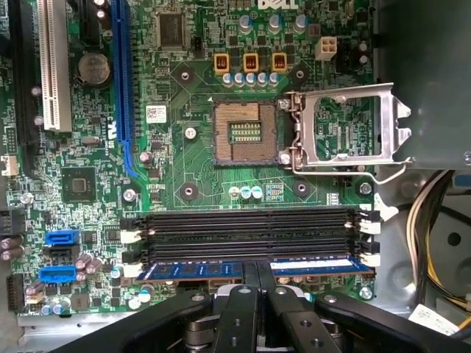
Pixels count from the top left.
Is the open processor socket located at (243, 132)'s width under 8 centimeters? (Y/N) Y
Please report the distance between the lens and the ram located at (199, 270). Approximately 18.0 centimeters.
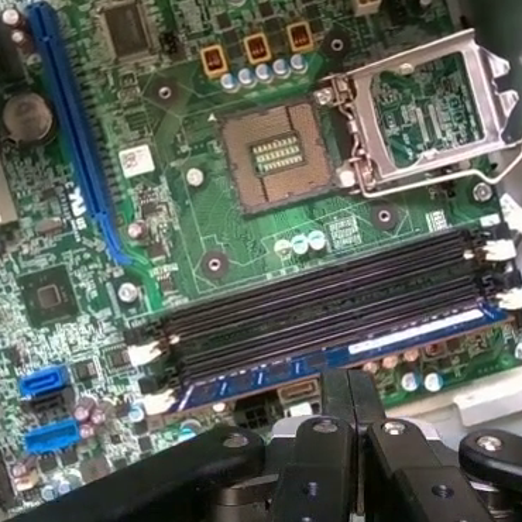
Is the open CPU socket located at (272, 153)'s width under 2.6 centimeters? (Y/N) N
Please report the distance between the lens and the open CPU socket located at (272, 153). Approximately 23.6 centimeters.
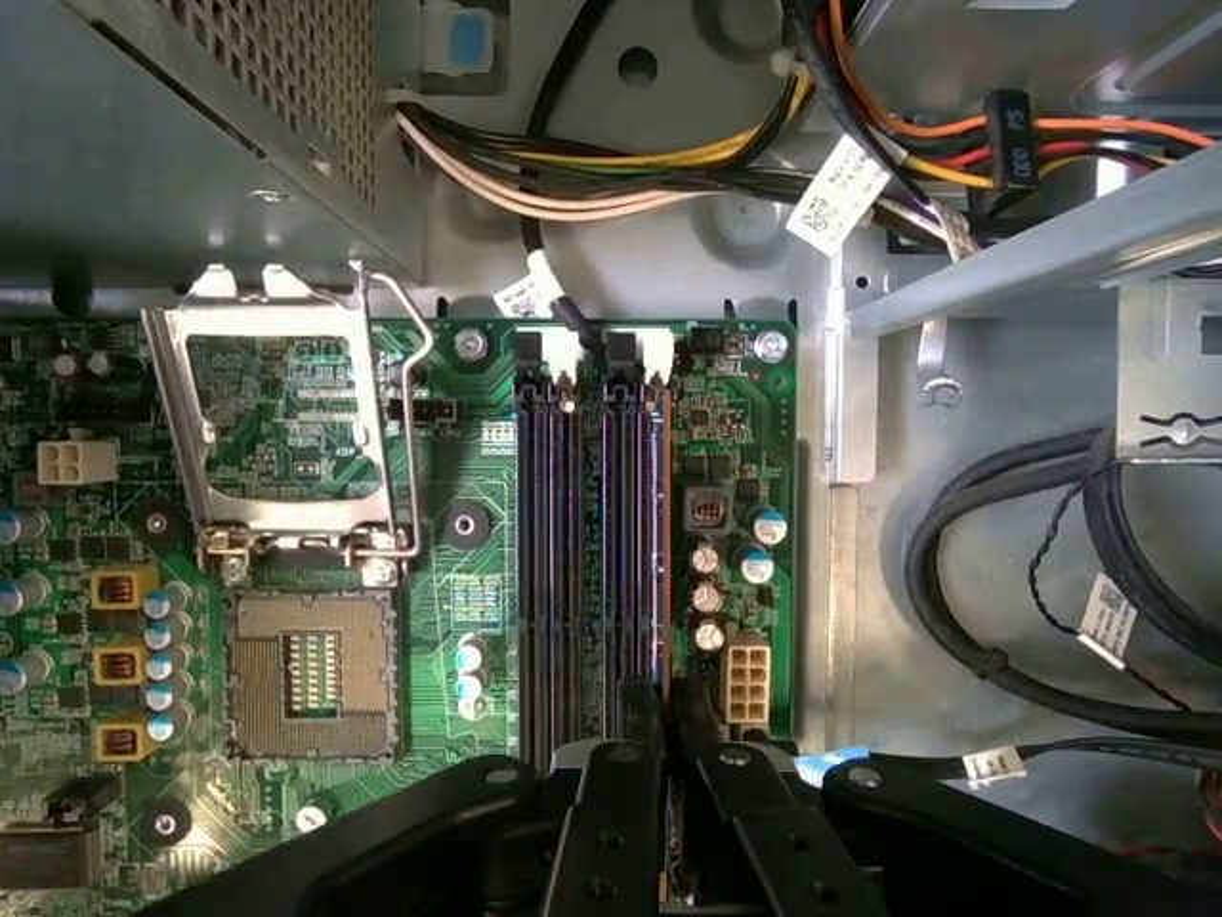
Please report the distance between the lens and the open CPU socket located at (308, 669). Approximately 18.4 centimeters.
